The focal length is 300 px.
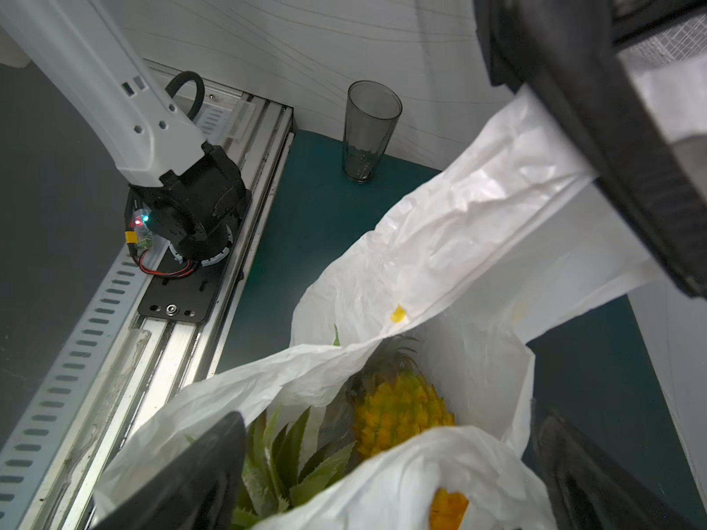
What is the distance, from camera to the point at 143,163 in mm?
263

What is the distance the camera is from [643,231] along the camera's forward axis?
0.219ft

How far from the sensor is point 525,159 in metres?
0.074

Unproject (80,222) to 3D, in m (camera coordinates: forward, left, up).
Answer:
(0.419, 0.338, 0.050)

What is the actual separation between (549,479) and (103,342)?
432mm

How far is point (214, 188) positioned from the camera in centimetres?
30.8

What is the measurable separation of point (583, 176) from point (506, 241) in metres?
0.024

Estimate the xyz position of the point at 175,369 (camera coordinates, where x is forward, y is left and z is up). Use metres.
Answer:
(0.363, 0.196, -0.109)

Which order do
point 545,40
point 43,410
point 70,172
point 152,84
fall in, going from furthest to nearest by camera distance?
point 70,172
point 43,410
point 152,84
point 545,40

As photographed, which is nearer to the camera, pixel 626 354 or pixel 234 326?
pixel 234 326

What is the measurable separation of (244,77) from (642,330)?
91.2cm

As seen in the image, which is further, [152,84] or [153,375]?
[153,375]

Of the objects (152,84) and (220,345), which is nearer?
(152,84)

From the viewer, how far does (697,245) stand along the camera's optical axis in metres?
0.060

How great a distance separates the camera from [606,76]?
0.181ft

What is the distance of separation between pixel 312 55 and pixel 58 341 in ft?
1.645

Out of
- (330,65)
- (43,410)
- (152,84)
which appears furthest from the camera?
(330,65)

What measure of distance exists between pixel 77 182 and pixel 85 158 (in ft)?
0.135

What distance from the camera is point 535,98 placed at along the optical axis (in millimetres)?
71

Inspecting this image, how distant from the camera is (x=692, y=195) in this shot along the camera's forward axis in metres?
0.057

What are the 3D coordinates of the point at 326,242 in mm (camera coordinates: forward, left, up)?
(487, 38, 35)

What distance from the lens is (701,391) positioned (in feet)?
1.450

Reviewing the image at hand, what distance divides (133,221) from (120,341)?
0.130 m
